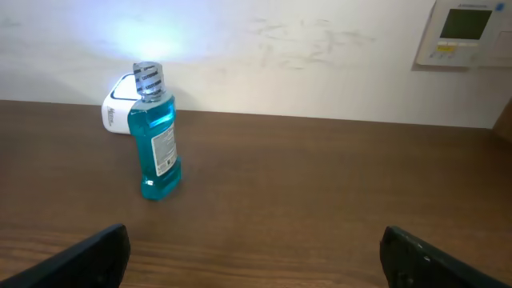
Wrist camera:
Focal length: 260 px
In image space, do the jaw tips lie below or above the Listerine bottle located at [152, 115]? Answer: Below.
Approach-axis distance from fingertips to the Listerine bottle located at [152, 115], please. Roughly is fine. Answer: About 21 cm.
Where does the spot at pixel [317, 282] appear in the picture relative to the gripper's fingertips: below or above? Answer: Below.
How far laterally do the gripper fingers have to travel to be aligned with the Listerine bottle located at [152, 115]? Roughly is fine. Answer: 12 cm to the left.
